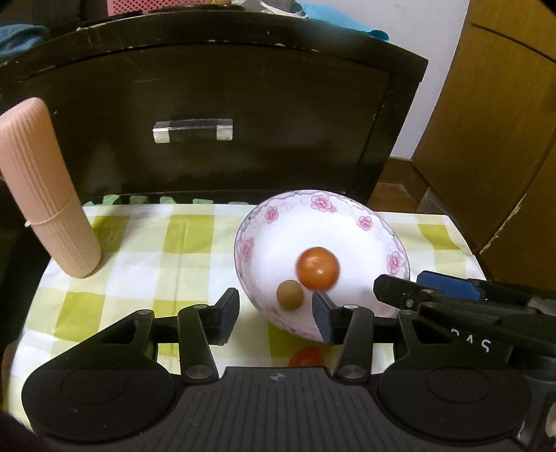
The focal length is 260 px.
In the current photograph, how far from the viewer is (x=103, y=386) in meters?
0.046

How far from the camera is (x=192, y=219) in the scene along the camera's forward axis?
0.305 m

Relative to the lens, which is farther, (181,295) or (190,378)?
(181,295)

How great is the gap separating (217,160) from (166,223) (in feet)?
0.335

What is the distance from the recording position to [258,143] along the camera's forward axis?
0.311 metres

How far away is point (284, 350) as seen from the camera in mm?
222

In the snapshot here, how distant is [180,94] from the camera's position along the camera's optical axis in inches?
9.46

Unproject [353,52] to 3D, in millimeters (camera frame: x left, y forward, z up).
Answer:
(-86, 229, 205)

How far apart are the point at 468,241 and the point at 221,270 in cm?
74.2

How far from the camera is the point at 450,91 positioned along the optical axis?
621mm

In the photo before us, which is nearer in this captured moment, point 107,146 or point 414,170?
point 107,146

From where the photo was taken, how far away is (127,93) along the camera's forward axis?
221 millimetres

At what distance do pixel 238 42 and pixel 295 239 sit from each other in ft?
0.744

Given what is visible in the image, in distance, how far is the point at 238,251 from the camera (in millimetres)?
248

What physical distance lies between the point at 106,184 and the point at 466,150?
2.952 ft

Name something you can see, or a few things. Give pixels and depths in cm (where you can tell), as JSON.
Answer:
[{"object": "orange-red tomato", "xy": [317, 268], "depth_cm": 25.1}, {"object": "pink ribbed cylinder", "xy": [45, 188]}, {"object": "small brown round fruit", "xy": [289, 295], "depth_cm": 23.8}, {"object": "drawer handle", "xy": [193, 130], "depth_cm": 26.2}]

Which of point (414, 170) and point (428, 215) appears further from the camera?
point (414, 170)

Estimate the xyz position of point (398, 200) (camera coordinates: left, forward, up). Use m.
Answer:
(-0.451, 0.895, 0.133)
